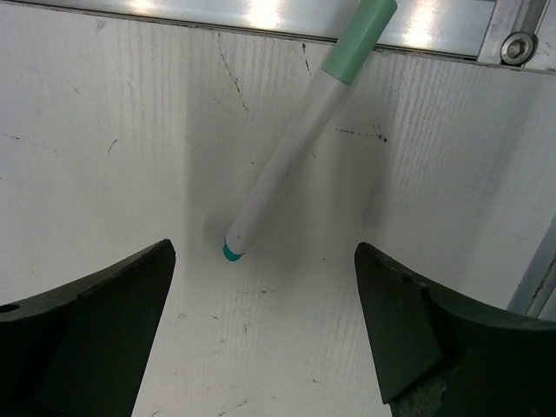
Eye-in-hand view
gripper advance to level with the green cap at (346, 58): 0.04m
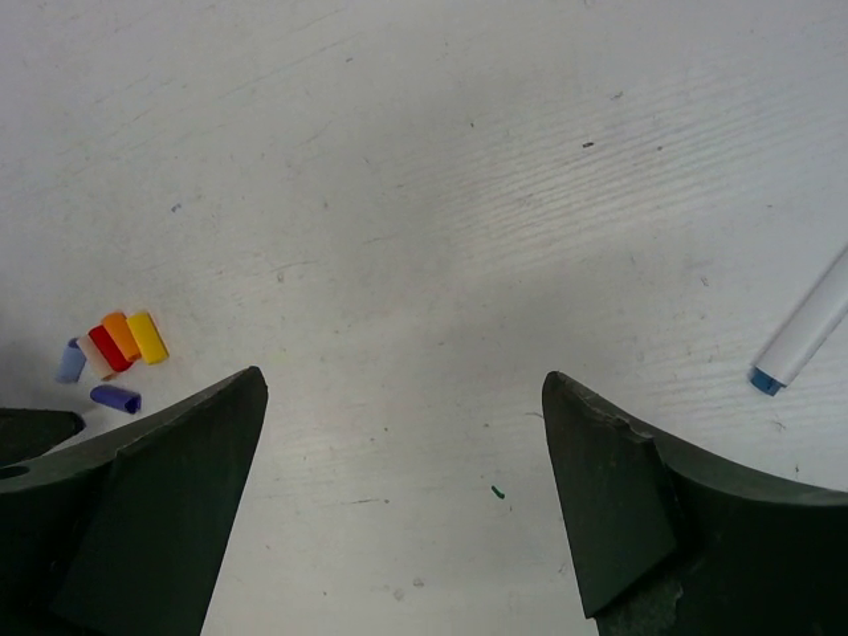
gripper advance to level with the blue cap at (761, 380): 0.03m
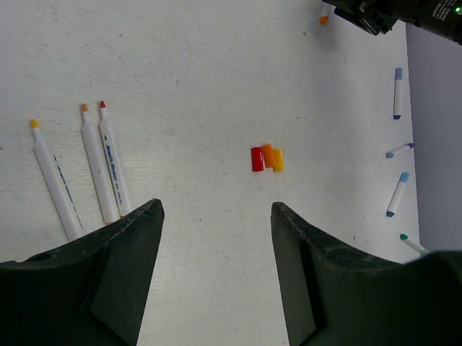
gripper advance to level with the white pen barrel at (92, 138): 0.10m
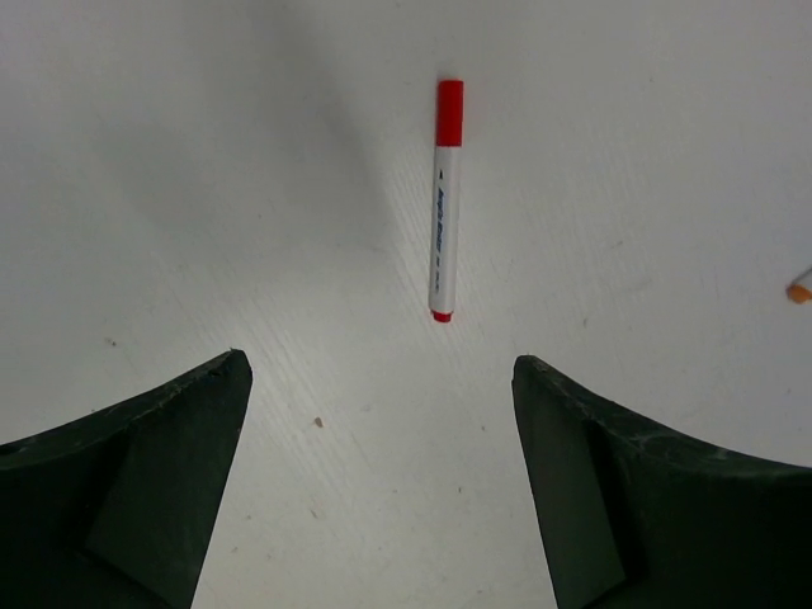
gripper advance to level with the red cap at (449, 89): 0.15m
